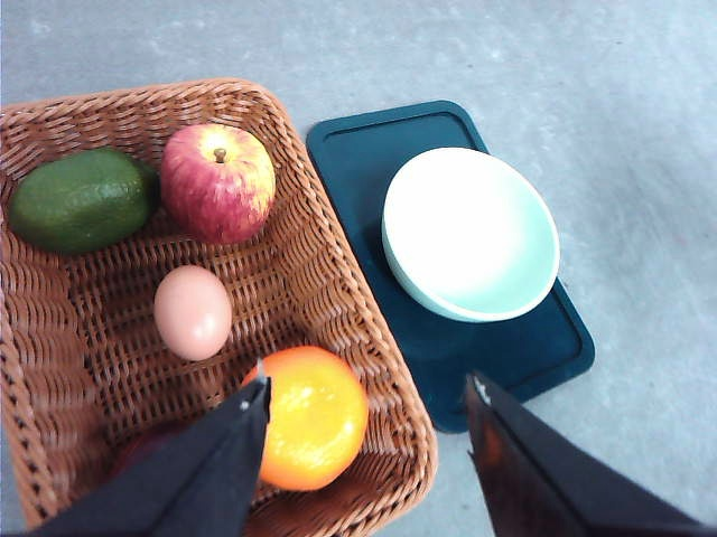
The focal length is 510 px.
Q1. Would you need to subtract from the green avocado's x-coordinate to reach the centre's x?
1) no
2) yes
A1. 1

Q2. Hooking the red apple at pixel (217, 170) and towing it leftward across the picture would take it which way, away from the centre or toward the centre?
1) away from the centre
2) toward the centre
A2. 1

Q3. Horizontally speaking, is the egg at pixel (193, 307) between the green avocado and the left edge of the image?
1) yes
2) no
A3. 2

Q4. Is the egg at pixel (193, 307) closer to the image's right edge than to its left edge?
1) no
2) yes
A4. 1

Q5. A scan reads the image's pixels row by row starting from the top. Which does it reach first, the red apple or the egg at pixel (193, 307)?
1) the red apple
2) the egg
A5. 1

